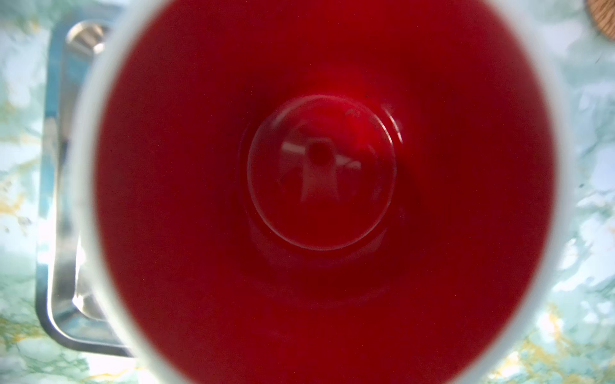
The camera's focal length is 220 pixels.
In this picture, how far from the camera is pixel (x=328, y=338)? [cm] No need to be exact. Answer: Pixel (x=328, y=338) sits about 7cm away.
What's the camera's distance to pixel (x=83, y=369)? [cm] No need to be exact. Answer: About 20cm from the camera.
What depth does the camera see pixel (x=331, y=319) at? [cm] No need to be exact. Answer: The camera is 7cm from pixel (x=331, y=319).
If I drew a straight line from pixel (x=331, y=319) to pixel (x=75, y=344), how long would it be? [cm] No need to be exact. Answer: Close to 26cm.
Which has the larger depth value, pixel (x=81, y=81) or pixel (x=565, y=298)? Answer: The farther one is pixel (x=565, y=298).
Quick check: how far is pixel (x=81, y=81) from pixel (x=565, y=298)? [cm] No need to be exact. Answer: Somewhere around 50cm.
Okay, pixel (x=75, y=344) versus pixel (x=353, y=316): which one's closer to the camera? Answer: Pretty sure it's pixel (x=353, y=316).
